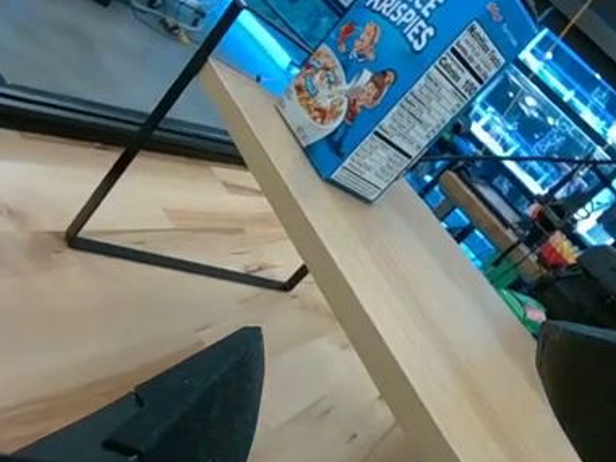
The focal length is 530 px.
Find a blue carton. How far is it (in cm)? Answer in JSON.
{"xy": [396, 65], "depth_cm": 24.6}
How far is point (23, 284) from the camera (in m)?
0.28
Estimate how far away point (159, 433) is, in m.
0.06
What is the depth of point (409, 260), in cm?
26.7
